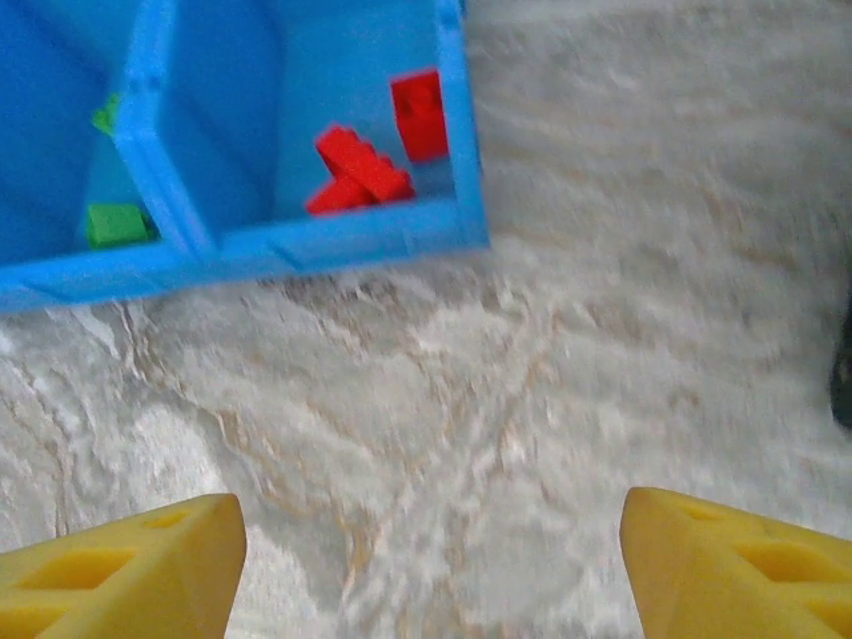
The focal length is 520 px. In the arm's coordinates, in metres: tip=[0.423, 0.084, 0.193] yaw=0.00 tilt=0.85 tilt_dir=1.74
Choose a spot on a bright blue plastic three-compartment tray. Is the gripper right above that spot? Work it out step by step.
Bright blue plastic three-compartment tray: pixel (229, 85)
Spot straight below the gripper: (503, 526)
Gap right in the image ≈ -0.137 m
Gap up in the image ≈ 0.242 m
Image right, in the arm's axes = (cos(yaw), sin(yaw)) = (cos(0.00), sin(0.00)) = (1.000, 0.000)
Image up, in the arm's axes = (-sin(yaw), cos(yaw)) = (0.000, 1.000)
Move = gap right * image right + gap up * image up = -0.137 * (1.000, 0.000) + 0.242 * (0.000, 1.000) = (-0.137, 0.242) m
Target = tip + move = (0.423, 0.084) + (-0.137, 0.242) = (0.286, 0.326) m
Distance to move = sqrt((-0.137)^2 + 0.242^2) = 0.278 m
Lined up (within 0.02 m)? 0.278 >= 0.02, so no
